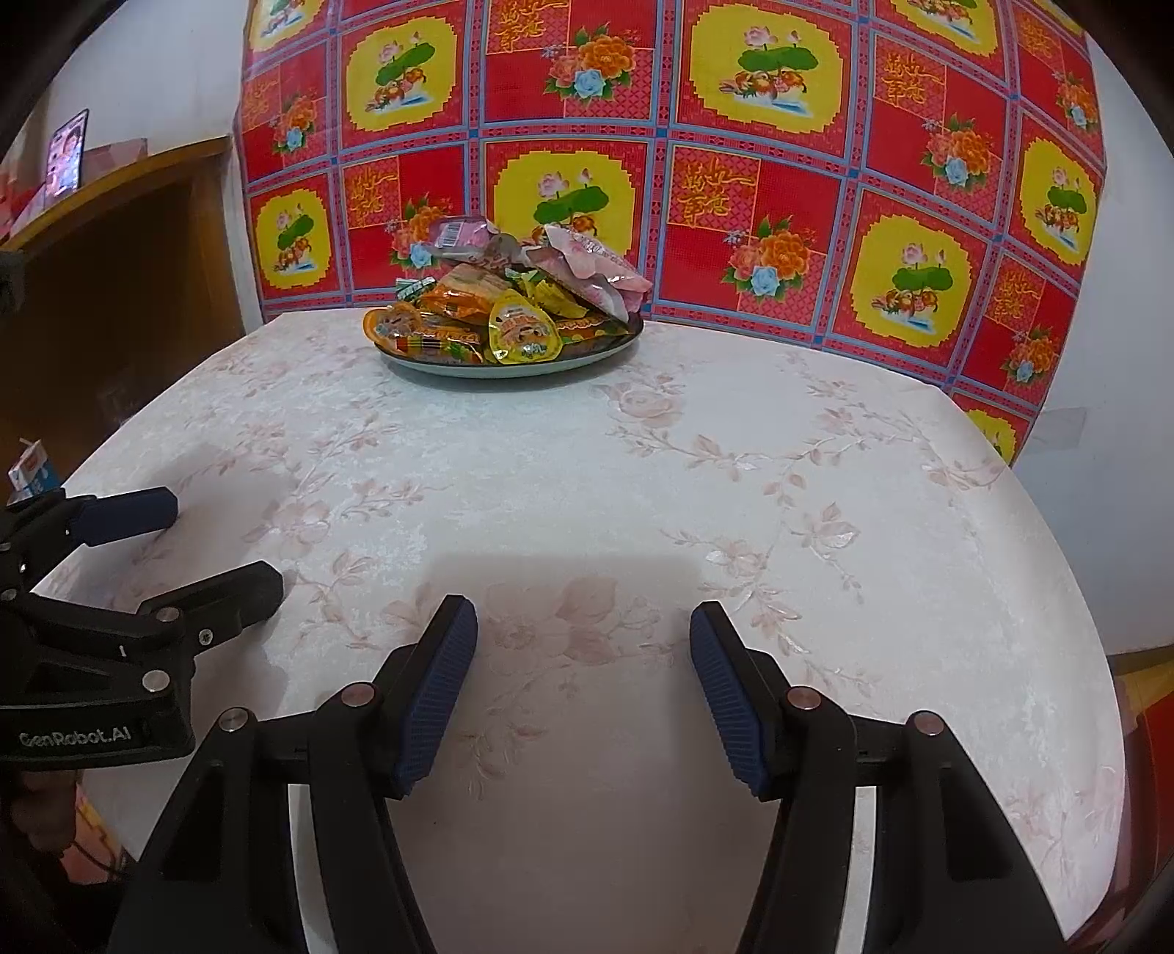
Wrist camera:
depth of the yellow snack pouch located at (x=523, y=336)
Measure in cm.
21.9cm from the camera.
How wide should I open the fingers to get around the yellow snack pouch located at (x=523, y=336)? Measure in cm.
That'd be about 3.5cm.
